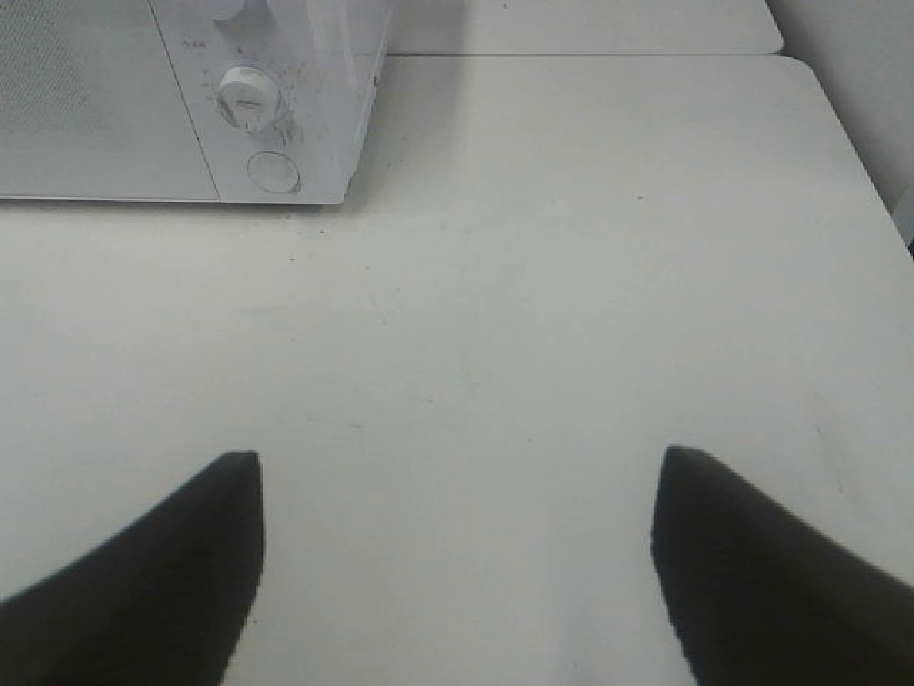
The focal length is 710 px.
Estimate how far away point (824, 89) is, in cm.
66.8
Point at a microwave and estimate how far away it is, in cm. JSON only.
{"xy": [197, 100], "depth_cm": 46.5}
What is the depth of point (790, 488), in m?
0.382
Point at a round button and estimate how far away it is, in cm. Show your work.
Position in the image: (272, 170)
Opposite edges: (249, 172), (299, 172)
Apparent span = 299 - 249 = 50 px
Actual span: about 3.6 cm
Depth = focal length * actual span / apparent span = 710 * 3.6 / 50 = 51.1 cm
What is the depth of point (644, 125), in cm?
60.8
